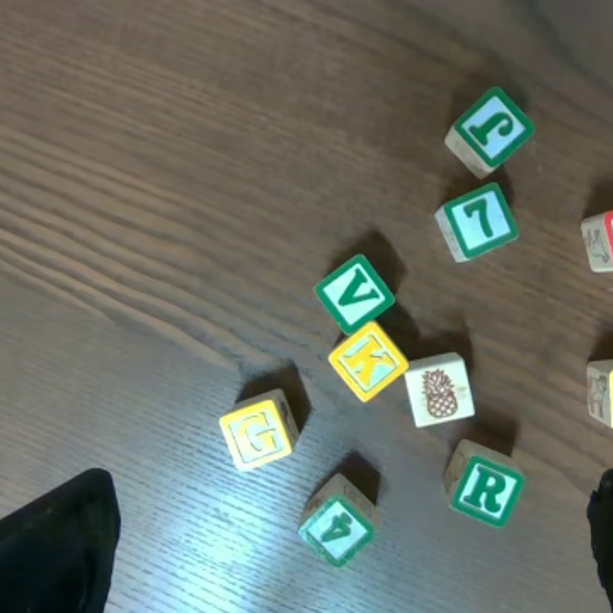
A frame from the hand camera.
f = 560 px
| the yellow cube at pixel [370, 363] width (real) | 3.1 cm |
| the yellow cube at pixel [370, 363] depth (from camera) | 27.7 cm |
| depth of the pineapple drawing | 27.7 cm |
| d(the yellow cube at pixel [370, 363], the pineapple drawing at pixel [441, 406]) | 4.2 cm |
